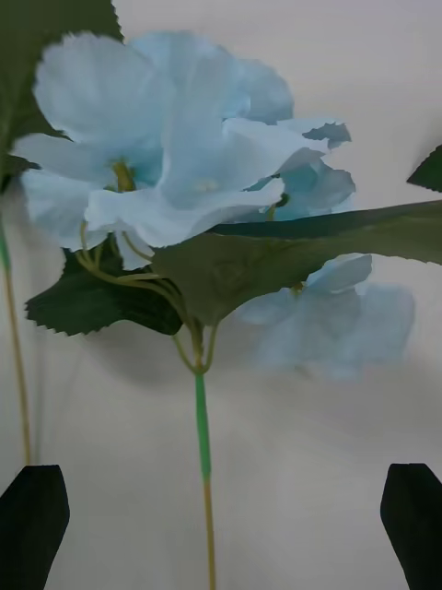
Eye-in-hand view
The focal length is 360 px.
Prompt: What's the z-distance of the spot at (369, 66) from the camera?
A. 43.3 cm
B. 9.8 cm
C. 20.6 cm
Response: C

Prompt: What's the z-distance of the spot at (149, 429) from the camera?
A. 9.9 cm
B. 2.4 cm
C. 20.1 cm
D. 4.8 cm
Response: C

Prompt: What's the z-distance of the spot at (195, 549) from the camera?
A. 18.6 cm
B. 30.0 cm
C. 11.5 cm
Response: A

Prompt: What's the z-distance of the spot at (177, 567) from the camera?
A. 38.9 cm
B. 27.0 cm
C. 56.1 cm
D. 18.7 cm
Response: D

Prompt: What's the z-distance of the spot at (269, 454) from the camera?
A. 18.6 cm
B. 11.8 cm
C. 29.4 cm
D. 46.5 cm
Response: A

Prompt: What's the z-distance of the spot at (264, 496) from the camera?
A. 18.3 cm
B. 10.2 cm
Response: A

